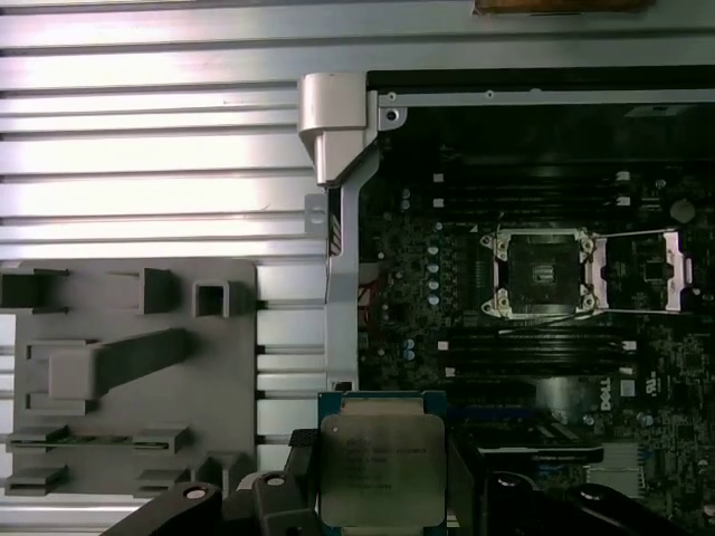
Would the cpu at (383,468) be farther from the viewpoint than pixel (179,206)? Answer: no
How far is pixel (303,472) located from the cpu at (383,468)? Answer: 1.6 inches
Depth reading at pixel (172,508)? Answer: 3.8 inches
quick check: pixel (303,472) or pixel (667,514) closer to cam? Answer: pixel (303,472)
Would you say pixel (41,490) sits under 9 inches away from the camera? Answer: no
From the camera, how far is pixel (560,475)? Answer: 14.2 inches
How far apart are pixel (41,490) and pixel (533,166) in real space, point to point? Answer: 19.4 inches
